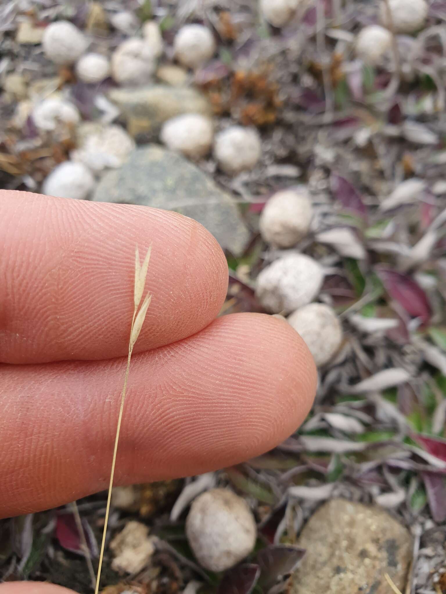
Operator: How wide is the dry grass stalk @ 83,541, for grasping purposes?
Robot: 0.1 centimetres
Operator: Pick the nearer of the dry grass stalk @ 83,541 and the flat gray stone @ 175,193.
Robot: The dry grass stalk
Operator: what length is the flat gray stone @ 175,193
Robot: 2.7 centimetres
